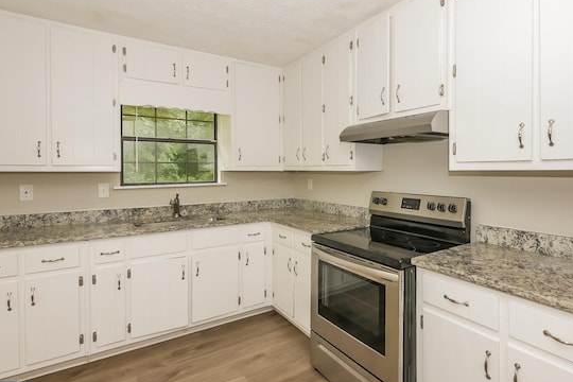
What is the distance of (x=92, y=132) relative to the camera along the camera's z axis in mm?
2593

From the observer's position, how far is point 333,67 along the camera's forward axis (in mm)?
2646

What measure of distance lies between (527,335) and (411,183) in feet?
4.37

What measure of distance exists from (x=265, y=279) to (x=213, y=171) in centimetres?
124

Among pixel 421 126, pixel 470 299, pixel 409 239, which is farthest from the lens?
pixel 409 239

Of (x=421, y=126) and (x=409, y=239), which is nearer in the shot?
(x=421, y=126)

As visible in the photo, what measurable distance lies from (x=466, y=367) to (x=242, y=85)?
281 centimetres

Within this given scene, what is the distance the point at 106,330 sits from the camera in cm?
248

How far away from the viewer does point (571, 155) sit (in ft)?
4.31

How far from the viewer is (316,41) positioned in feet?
8.86

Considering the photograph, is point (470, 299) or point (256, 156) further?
point (256, 156)

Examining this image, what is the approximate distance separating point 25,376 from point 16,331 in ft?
1.08

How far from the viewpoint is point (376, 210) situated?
257cm

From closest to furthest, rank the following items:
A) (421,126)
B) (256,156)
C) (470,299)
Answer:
(470,299) < (421,126) < (256,156)

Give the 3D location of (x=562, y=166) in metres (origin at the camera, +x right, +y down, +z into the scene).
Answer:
(1.18, -0.11, 1.34)

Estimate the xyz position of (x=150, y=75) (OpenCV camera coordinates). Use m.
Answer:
(-1.13, -0.96, 2.79)

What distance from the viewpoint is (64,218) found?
111 inches

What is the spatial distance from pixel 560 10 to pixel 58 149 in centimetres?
307

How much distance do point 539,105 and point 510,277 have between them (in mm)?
766

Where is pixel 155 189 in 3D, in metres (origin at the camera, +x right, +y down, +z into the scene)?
(-1.22, -0.02, 3.18)

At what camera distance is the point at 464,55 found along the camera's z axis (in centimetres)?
168

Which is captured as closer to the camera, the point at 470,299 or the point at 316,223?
the point at 470,299

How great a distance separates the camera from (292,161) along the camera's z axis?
3.30m
